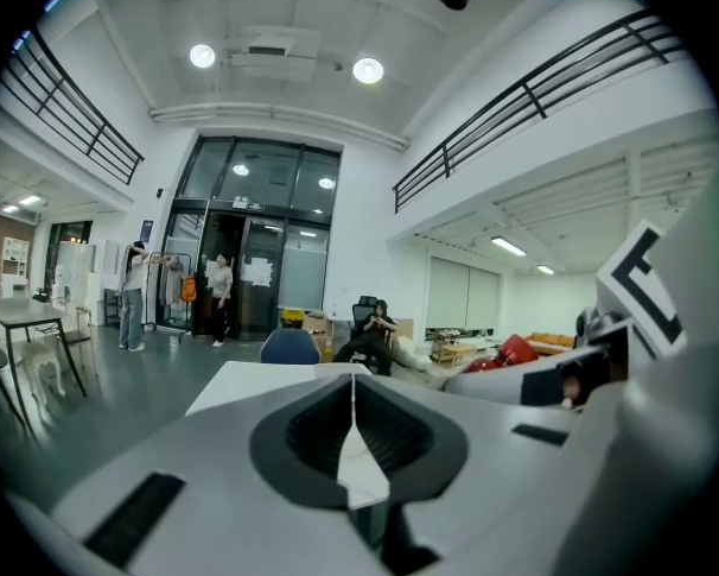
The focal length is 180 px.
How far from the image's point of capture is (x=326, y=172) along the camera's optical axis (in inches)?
143.21

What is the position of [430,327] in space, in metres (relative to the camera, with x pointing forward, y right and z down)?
(4.334, 1.789, 0.992)

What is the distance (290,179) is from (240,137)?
1.72m

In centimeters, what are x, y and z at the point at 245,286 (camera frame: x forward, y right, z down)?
(305.1, -216.9, -2.3)

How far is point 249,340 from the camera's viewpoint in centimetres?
307.9

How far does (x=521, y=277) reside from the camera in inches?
203.36

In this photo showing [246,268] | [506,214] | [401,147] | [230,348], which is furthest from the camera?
[401,147]

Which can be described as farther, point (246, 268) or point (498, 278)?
point (498, 278)

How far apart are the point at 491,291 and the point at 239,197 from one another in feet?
24.47

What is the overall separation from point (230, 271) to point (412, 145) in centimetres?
465.7

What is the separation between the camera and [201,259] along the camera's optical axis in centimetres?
275.7

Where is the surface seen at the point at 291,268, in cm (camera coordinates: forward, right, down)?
(337.2, -133.7, -37.4)

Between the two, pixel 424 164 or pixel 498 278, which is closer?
pixel 424 164

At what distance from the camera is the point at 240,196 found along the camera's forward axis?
2989 mm

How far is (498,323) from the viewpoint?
5313 millimetres

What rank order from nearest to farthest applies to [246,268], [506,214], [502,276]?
[506,214] → [246,268] → [502,276]

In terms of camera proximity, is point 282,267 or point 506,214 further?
point 282,267

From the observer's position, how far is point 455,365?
3.56m

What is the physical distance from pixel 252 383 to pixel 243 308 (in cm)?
303.9

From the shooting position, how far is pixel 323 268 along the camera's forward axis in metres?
3.58

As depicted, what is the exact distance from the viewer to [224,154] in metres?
2.84

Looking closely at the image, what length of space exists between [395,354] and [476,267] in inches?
149.61

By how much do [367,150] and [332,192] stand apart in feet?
4.61
